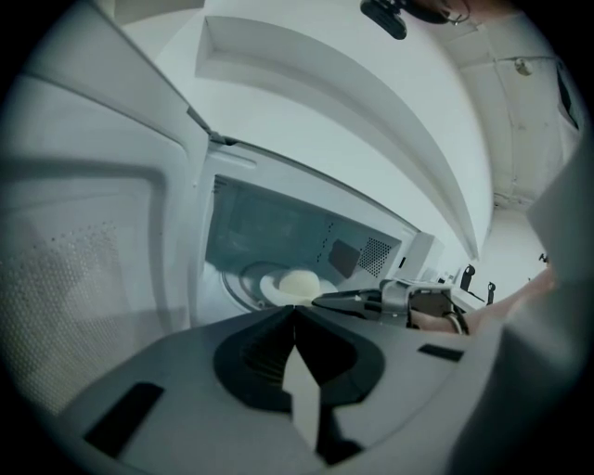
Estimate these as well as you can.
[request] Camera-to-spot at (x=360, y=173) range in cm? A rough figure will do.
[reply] 51
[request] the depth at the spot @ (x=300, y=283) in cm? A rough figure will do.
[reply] 25
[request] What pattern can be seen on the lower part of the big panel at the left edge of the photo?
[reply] A grid of small dots
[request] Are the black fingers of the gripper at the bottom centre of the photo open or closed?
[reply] The gripper's fingers are closed, with their tips together.
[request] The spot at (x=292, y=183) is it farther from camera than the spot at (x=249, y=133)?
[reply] No.
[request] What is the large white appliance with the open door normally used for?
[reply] Heating food
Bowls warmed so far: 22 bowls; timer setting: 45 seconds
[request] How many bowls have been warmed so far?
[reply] 22 bowls
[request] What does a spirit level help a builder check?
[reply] It helps check whether a surface is perfectly horizontal or vertical.
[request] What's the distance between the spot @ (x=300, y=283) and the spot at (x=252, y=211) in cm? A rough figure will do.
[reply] 24
